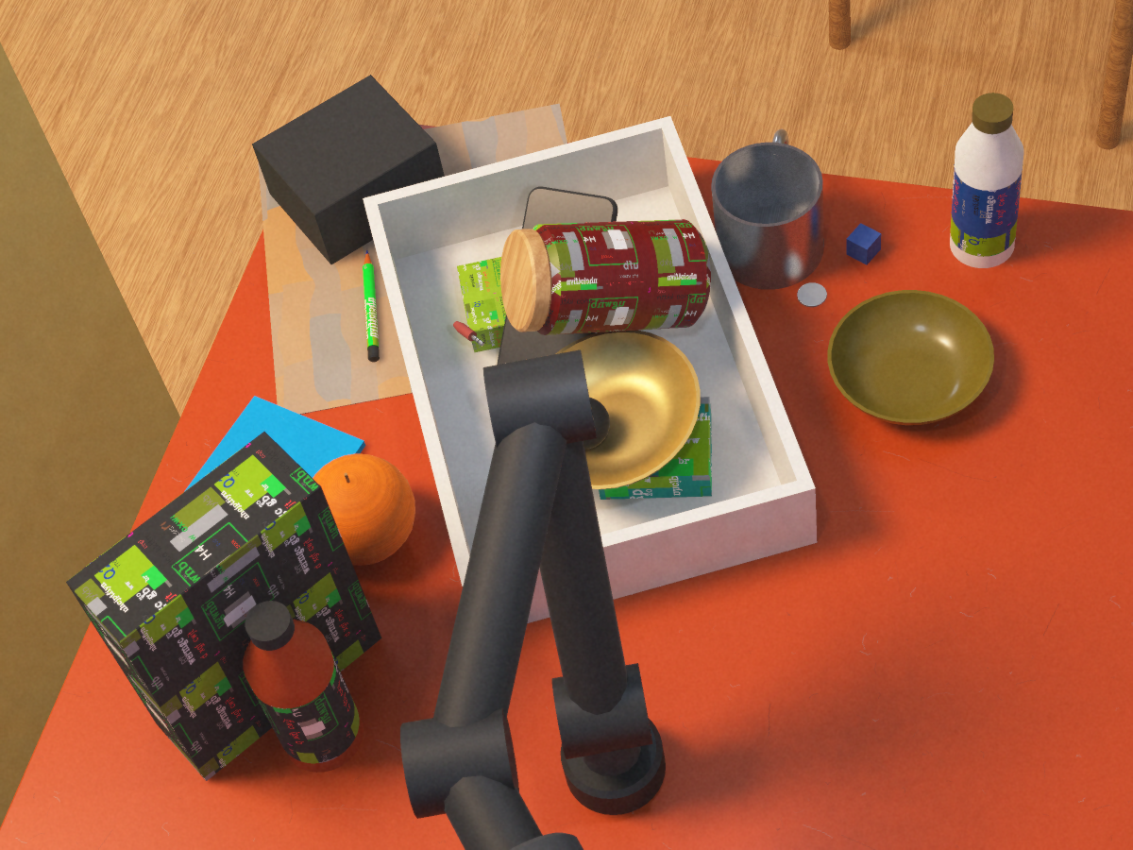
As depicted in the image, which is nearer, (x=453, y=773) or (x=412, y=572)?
(x=453, y=773)

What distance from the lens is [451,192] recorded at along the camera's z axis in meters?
1.656

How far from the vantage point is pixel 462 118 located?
269.4cm

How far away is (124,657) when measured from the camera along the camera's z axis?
1.332m

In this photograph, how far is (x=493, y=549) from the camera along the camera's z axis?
1160 millimetres

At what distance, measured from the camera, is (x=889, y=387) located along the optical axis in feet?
5.163

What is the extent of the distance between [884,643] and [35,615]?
101.5cm

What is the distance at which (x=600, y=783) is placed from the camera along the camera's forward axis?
1381 millimetres

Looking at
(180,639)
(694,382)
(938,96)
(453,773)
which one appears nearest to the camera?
(453,773)

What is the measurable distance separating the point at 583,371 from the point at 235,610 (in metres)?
0.327

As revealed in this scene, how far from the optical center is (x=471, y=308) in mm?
1630

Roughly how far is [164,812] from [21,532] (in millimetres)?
681

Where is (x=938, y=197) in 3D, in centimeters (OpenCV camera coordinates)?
(30.7, -18.8, 168.0)

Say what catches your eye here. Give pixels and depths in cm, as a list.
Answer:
- box (345, 163): 168.8 cm
- bowl (910, 357): 158.7 cm

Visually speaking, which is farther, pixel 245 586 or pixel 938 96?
pixel 938 96

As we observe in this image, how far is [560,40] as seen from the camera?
2755 mm

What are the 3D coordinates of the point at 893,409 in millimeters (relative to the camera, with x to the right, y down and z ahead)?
(251, -12, 1562)

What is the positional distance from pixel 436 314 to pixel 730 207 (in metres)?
0.257
